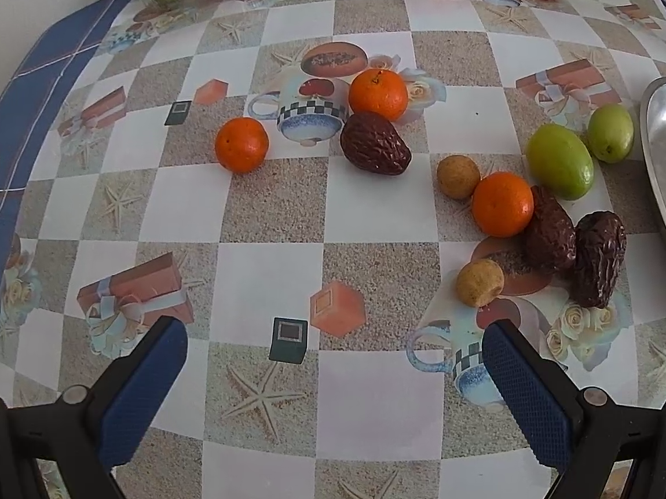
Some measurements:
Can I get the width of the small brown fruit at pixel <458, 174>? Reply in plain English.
For the small brown fruit at pixel <458, 174>, the width is 2.4 cm.
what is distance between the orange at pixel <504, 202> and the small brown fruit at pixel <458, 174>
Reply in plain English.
Going straight from the orange at pixel <504, 202> to the small brown fruit at pixel <458, 174> covers 3.1 cm.
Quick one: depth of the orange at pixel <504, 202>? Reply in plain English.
As far as I can tell, the orange at pixel <504, 202> is 17.2 cm from the camera.
